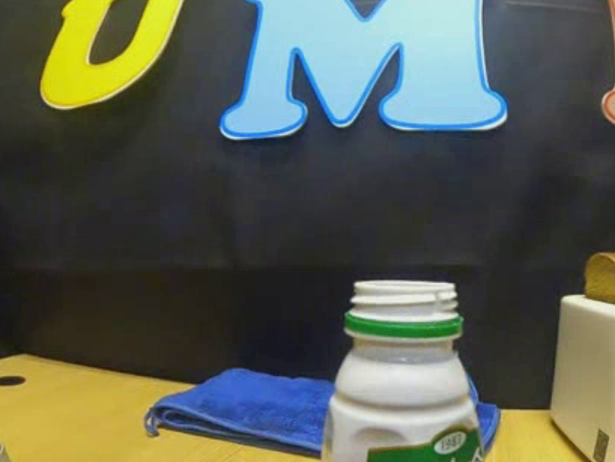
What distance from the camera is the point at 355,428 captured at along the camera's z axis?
136mm

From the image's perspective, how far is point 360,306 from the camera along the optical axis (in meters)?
0.153

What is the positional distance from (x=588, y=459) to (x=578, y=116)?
440 millimetres

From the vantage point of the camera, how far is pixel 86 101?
68.5 centimetres

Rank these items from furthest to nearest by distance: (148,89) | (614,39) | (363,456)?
(148,89) > (614,39) > (363,456)

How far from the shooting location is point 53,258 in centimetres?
69.4

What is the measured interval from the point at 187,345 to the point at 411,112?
0.442 meters

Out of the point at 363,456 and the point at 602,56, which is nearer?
the point at 363,456

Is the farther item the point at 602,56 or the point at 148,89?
the point at 148,89

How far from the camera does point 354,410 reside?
0.456ft

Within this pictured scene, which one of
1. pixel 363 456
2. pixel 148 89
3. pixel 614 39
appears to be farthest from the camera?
pixel 148 89

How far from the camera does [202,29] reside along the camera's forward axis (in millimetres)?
637

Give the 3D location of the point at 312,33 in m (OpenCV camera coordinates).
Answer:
(-0.008, -0.293, 0.583)

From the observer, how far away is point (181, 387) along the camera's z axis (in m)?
0.612

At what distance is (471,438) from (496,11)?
0.595 metres

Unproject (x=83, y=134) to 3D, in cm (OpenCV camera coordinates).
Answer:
(-35.7, -17.7, 68.2)

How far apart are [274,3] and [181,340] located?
0.535m

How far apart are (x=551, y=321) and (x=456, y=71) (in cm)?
36.0

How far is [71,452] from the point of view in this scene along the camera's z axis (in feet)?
1.256

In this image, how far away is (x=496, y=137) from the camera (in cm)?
51.4

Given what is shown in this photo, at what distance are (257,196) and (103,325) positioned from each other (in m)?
0.330

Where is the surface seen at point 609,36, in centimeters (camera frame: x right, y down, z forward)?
(36.7, -31.0, 49.0)

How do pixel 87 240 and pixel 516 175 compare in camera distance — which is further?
pixel 87 240
